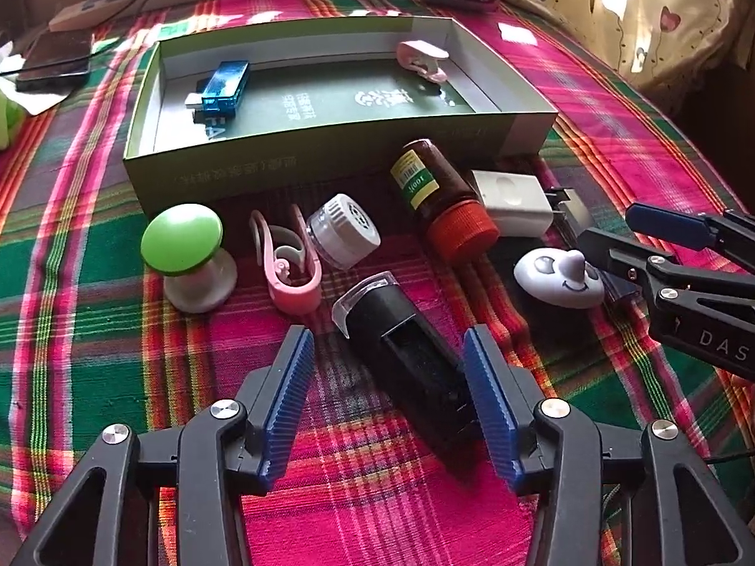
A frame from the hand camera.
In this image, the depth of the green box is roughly two hundred forty-one millimetres.
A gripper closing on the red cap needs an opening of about twenty-seven millimetres.
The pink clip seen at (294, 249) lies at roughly one hundred fifty-three millimetres from the camera.
